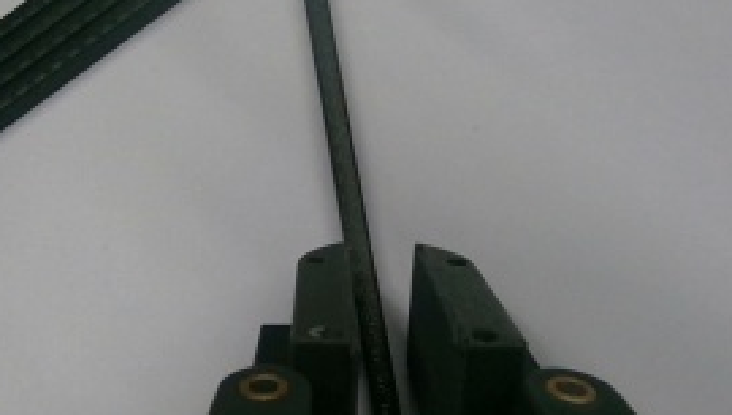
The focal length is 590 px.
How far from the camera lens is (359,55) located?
0.475ft

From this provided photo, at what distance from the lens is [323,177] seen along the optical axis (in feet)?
0.427

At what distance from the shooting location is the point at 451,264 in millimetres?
90

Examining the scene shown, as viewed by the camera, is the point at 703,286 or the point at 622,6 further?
the point at 622,6

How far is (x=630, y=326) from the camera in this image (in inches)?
4.61

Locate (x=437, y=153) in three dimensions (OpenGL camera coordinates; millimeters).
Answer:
(16, 12, -133)

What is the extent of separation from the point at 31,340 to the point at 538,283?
0.103 meters

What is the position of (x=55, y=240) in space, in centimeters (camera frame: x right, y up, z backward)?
(-6.7, -0.7, -12.2)

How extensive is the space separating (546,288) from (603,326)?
0.042 ft

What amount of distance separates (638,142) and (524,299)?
1.81 inches

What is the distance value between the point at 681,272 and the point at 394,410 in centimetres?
7.1

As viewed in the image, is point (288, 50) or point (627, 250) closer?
point (627, 250)

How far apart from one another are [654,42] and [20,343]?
0.157m

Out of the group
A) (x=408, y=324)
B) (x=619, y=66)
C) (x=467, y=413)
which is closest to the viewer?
(x=467, y=413)

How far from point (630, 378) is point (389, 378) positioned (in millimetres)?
52

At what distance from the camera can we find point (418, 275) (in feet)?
0.301

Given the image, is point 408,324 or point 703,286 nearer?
point 408,324

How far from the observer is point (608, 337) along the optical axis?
0.381 ft

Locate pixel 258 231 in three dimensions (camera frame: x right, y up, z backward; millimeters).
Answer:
(-23, -5, -124)

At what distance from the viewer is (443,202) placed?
128 mm

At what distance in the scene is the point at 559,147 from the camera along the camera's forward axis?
13.4 centimetres

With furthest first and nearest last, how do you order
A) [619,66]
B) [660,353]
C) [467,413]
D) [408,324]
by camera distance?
[619,66] > [660,353] > [408,324] > [467,413]

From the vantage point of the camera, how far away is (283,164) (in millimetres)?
132
